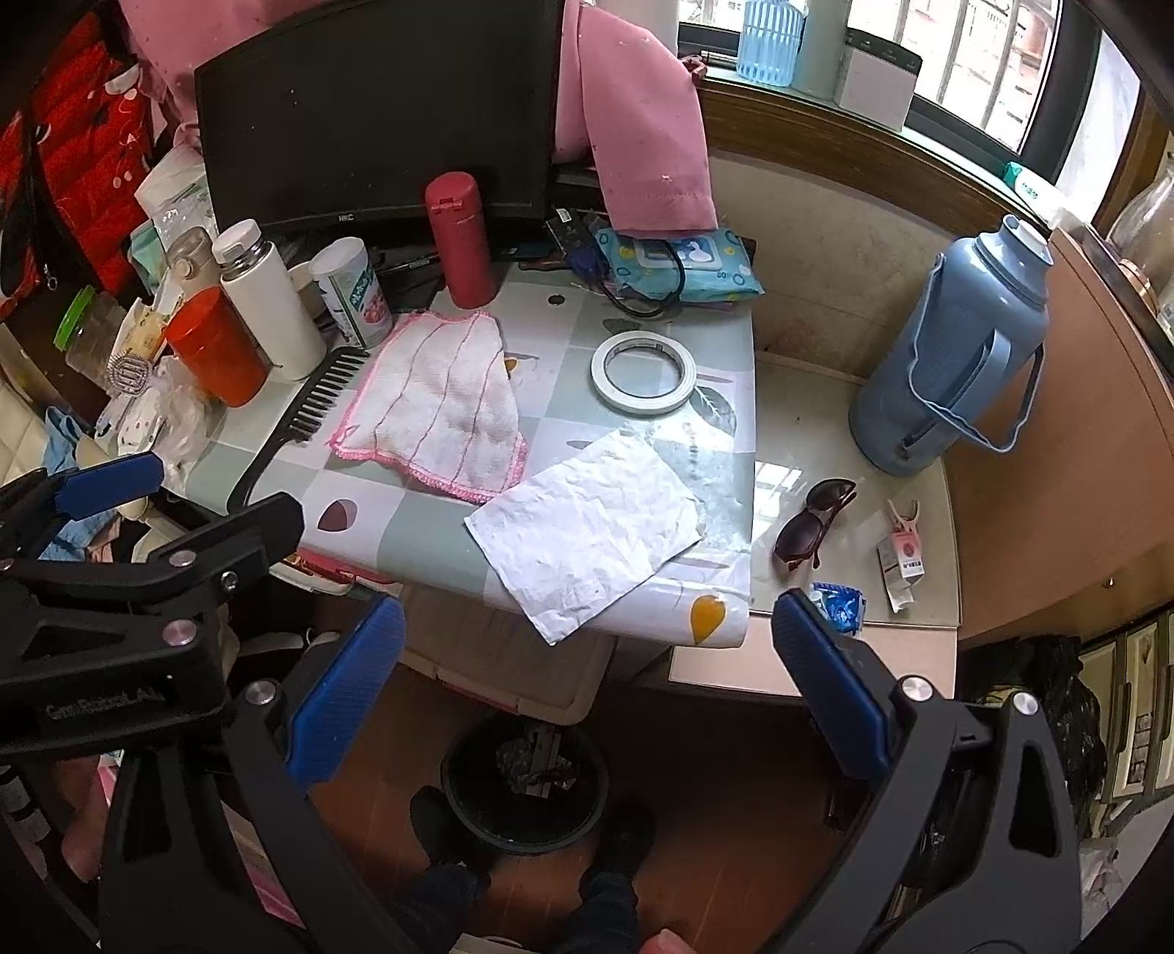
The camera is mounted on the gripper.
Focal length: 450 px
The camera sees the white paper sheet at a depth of 34.3 centimetres.
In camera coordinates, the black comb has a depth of 44.7 centimetres.
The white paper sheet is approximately 16.5 centimetres in width.
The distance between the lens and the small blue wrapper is 42.7 centimetres.
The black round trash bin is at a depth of 62.2 centimetres.
